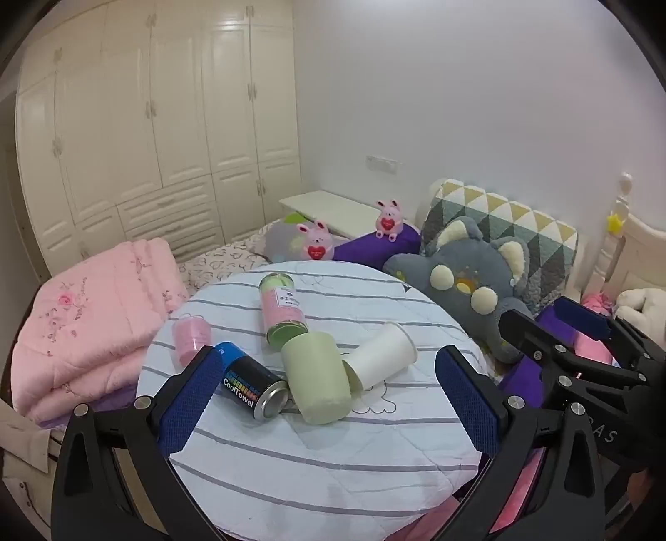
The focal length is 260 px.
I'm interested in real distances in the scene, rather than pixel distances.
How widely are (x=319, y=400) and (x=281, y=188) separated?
2.15 meters

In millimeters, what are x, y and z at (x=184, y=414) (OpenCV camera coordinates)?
(-50, 49, 70)

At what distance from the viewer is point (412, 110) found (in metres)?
1.11

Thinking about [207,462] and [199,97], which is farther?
[199,97]

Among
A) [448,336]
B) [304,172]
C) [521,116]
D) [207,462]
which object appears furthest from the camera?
[304,172]

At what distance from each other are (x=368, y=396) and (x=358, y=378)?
43 millimetres

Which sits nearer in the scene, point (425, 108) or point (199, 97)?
point (425, 108)

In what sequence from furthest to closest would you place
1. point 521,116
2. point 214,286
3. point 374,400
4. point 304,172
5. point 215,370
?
point 304,172 → point 521,116 → point 214,286 → point 374,400 → point 215,370

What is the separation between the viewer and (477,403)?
70mm

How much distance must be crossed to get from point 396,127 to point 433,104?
0.938 feet

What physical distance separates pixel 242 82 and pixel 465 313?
2.10 m

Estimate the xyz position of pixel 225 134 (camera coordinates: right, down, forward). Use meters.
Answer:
(-0.789, -1.084, 1.654)

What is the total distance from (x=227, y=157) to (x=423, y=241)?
159.3 centimetres

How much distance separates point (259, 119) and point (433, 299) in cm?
185.4

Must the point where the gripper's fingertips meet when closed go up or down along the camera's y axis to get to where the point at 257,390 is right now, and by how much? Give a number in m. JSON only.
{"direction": "down", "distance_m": 0.100}

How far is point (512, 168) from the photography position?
833 millimetres

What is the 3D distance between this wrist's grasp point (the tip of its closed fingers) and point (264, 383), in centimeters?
19.1

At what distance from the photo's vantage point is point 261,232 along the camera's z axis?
5.633 ft

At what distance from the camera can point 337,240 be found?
1306 millimetres

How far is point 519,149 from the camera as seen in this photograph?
76.6cm

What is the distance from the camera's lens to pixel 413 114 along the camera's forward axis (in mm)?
1117

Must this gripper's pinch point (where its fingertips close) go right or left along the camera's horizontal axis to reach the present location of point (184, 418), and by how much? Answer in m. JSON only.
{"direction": "left", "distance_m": 0.050}

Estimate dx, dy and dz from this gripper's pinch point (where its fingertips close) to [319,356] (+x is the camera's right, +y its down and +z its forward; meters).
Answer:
(-0.010, 0.066, 0.172)

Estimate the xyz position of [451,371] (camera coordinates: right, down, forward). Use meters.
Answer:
(0.051, 0.040, 0.093)

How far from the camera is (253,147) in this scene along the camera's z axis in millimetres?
1846

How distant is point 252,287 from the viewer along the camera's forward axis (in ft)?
1.75
